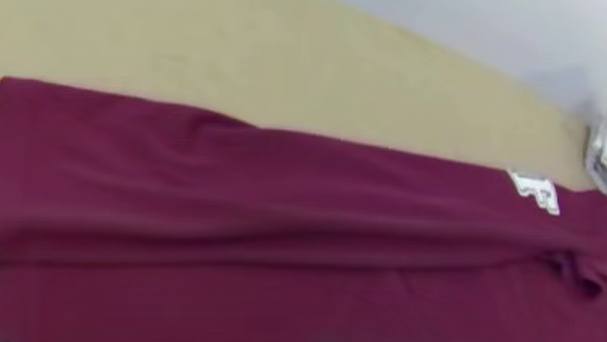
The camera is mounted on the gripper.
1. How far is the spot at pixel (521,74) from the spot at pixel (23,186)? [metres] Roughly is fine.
0.77 metres
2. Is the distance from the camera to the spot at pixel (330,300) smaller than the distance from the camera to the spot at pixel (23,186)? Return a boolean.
False
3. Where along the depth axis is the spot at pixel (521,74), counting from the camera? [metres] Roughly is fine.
0.79 metres
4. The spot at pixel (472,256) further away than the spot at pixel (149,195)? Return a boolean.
True
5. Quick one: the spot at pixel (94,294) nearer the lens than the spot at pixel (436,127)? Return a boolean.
True
